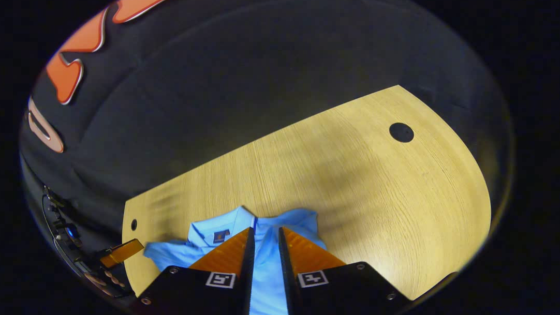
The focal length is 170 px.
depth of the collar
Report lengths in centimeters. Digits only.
28.6

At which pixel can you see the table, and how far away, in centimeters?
<385, 200>, 22.8 cm

